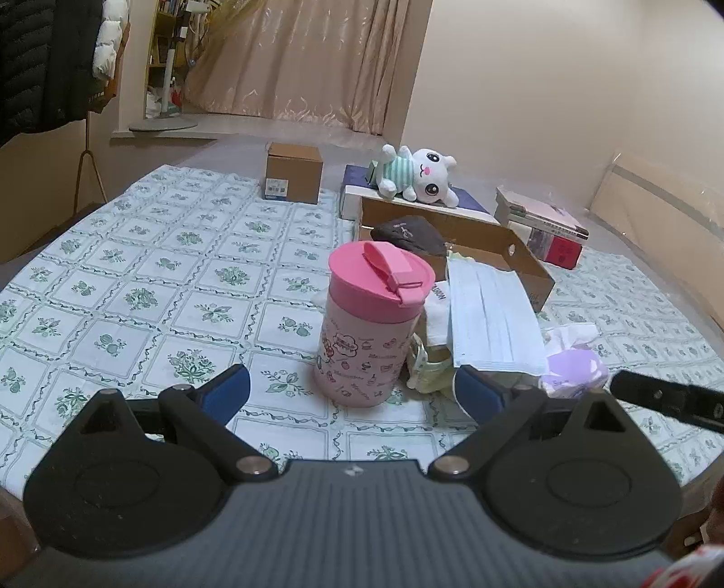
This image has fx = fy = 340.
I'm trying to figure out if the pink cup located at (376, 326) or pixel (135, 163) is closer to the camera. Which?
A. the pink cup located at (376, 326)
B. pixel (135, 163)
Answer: A
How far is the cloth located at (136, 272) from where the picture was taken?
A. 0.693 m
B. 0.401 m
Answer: B
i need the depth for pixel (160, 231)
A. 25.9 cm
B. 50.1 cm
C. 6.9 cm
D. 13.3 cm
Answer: B
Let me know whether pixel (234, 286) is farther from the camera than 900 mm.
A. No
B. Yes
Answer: A
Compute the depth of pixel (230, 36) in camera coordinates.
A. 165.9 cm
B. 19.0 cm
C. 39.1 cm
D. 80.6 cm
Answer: A
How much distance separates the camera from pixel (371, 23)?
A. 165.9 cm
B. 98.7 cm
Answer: A
